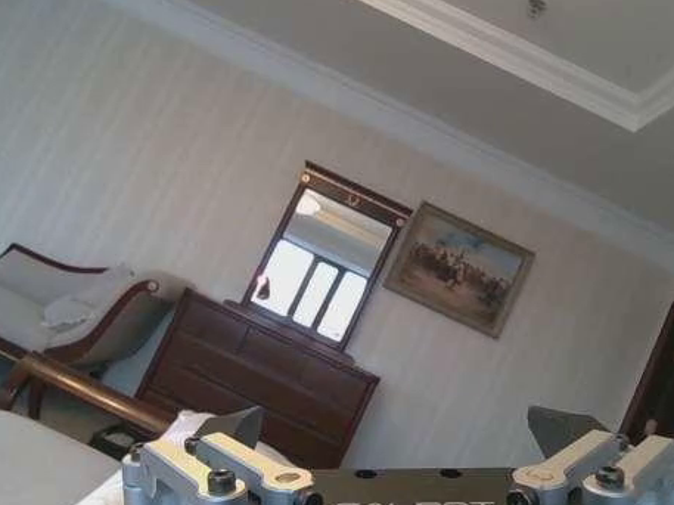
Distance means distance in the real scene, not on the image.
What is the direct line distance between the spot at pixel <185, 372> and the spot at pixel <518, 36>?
Best guess: 2.37 metres.
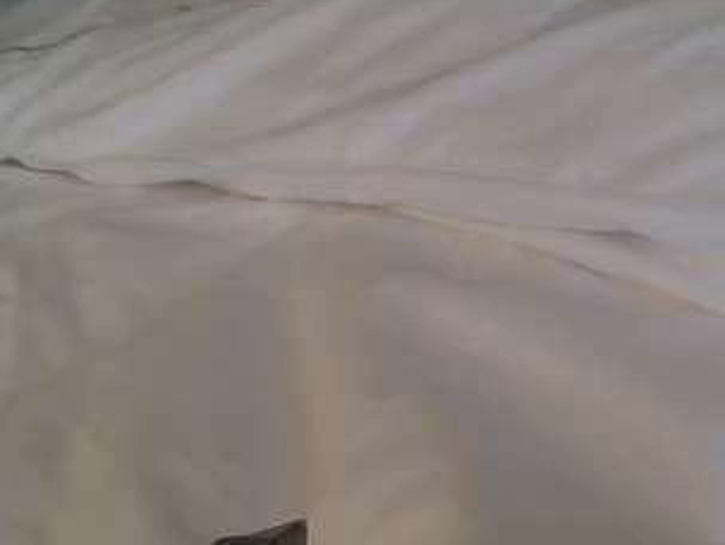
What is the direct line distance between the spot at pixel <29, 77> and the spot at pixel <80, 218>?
Best guess: 0.27 metres.
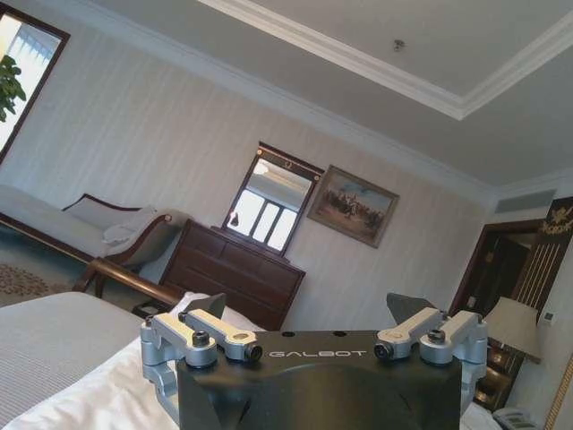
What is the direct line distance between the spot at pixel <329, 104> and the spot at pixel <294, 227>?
Best guess: 1.28 metres.
